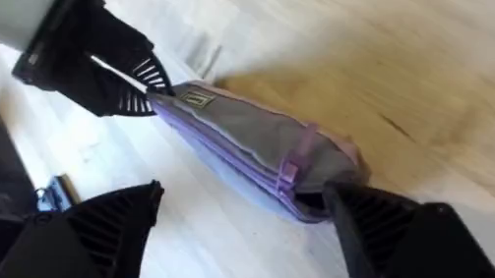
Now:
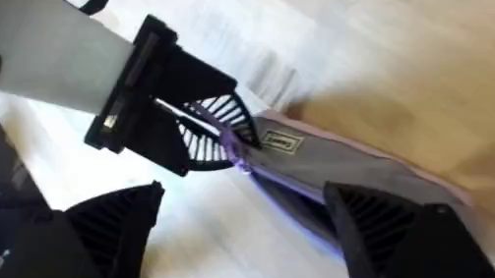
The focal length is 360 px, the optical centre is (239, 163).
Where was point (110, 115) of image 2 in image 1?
[33, 54]
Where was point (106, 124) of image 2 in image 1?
[30, 61]
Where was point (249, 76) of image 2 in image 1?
[186, 52]
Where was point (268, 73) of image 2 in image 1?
[201, 50]
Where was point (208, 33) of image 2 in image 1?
[160, 18]
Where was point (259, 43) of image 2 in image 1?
[197, 25]
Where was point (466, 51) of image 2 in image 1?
[347, 28]
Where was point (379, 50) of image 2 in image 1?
[284, 29]
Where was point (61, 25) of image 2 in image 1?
out of view
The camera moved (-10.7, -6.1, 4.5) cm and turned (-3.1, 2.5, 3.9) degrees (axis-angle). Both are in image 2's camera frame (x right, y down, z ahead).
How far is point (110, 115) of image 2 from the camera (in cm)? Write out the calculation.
Same point in image 1: (33, 54)
Lens distortion: small
With the camera's turn undone = (33, 54) rotated by (3.1, -2.5, -3.9) degrees = (0, 45)
Parallax in x = 0 - 110 = -110 px
Pixels from centre = 0 - 239 = -239 px
Depth = (focal length * move right - pixels from centre * move ahead) / parallax = (360 * (-10.7) - (-239) * 4.5) / (-110) = (-3852 - (-1075.5)) / (-110) = -2776.5 / (-110) = 25.2 cm
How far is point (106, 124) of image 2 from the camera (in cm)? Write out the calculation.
Same point in image 1: (30, 61)
Lens distortion: small
With the camera's turn undone = (30, 61) rotated by (3.1, -2.5, -3.9) degrees = (-3, 52)
Parallax in x = -3 - 106 = -109 px
Pixels from centre = -3 - 239 = -242 px
Depth = (focal length * move right - pixels from centre * move ahead) / parallax = (360 * (-10.7) - (-242) * 4.5) / (-109) = (-3852 - (-1089)) / (-109) = -2763 / (-109) = 25.3 cm
